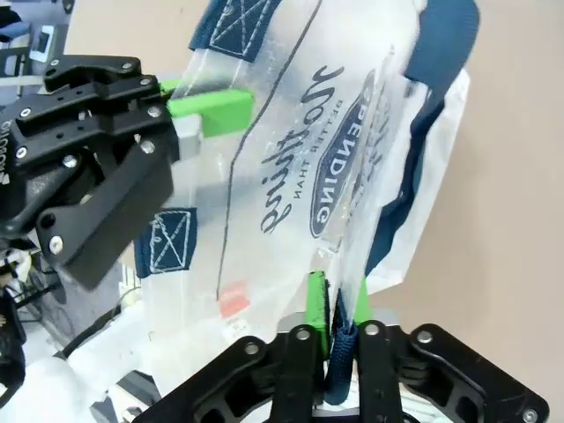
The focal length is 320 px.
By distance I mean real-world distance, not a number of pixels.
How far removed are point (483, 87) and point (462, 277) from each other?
211mm

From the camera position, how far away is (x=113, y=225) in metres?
0.105

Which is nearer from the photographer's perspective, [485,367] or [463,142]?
[485,367]

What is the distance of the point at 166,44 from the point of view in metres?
0.413

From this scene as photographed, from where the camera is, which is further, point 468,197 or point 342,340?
point 468,197

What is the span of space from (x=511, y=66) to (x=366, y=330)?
33.8 cm

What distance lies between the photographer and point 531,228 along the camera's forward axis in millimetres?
277

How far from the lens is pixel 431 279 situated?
33.6 cm

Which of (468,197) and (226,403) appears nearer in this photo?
(226,403)

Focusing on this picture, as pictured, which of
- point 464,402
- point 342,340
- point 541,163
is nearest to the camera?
point 464,402

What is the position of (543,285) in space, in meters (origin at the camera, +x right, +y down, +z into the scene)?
(0.311, 0.075, 0.278)

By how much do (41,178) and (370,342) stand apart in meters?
0.130

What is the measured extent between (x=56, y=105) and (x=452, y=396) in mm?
187

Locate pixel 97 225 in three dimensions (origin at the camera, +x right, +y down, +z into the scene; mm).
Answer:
(-61, 1, 98)

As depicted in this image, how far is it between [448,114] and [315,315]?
0.945 ft

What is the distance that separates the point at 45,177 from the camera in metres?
0.099

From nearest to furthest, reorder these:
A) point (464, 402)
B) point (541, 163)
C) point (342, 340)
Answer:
point (464, 402) → point (342, 340) → point (541, 163)

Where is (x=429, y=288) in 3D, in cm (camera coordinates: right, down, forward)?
(17.6, 7.8, 33.8)

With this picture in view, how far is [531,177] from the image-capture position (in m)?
0.267

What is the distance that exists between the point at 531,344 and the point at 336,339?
1.223ft

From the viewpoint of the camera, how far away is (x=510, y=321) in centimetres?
30.2

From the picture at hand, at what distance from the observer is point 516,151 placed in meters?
0.270

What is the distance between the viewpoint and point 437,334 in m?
0.089
